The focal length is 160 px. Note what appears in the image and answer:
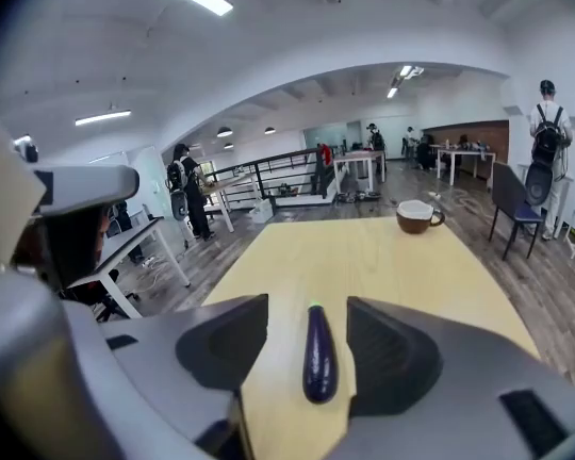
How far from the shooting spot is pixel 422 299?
205 mm

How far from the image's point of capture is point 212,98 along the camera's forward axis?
2638 millimetres

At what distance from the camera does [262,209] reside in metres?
2.688

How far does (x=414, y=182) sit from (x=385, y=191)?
3.359ft

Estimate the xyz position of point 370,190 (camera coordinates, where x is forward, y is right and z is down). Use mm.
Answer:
(2612, 1488, -717)

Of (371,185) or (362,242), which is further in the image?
(371,185)

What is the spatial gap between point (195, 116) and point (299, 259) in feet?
14.136

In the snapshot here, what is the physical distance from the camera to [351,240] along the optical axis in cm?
40.9

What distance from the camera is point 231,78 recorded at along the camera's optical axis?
2.290 meters

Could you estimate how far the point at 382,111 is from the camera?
3911 millimetres

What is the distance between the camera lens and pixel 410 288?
9.17 inches

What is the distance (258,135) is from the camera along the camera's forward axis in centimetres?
504.3

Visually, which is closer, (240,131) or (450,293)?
(450,293)

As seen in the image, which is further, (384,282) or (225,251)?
(225,251)

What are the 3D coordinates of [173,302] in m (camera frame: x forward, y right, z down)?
(1.436, -1.176, 0.749)

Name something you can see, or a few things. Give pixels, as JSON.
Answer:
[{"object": "office chair", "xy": [514, 206]}, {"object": "eggplant", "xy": [319, 354]}]

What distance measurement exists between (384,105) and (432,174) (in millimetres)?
2779

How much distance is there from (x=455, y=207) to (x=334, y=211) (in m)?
1.940
